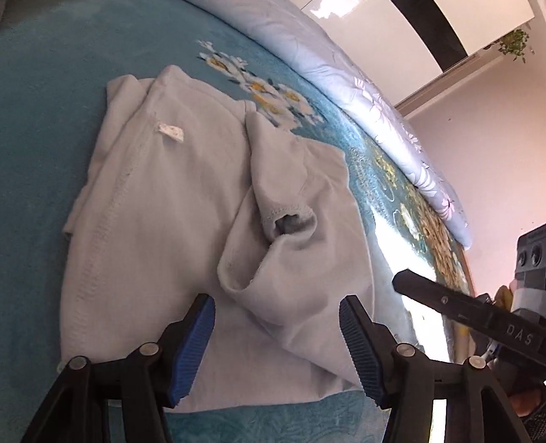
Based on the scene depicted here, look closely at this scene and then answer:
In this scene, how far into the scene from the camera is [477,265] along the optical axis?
1.698m

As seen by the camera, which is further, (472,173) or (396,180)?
(472,173)

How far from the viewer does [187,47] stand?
0.258 meters

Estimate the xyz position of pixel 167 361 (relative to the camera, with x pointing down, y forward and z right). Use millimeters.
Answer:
(43, 68, -33)

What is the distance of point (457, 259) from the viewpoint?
2.575ft

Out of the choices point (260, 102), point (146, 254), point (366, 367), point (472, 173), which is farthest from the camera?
point (472, 173)

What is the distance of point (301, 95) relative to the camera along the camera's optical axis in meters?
0.406

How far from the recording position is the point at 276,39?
40.4 centimetres

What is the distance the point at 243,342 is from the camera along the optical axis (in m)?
0.127

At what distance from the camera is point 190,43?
26.8 centimetres

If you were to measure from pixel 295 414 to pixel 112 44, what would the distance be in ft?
1.136

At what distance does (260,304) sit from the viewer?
0.394 feet

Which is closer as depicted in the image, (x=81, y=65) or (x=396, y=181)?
(x=81, y=65)

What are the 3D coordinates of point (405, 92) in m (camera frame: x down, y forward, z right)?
(-1.009, 1.637, 1.022)

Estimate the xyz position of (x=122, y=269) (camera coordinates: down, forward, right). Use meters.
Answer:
(0.019, 0.094, -0.063)

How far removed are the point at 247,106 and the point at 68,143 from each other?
16.9 centimetres

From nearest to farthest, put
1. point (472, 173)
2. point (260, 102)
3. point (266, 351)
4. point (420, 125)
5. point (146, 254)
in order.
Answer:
point (146, 254), point (266, 351), point (260, 102), point (472, 173), point (420, 125)

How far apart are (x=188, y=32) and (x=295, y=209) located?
319 millimetres

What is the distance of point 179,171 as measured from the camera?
137mm

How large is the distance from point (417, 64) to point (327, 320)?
2.061 m

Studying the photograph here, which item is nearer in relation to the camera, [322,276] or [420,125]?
[322,276]

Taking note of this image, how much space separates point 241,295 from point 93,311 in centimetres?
6.7

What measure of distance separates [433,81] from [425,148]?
4.488ft
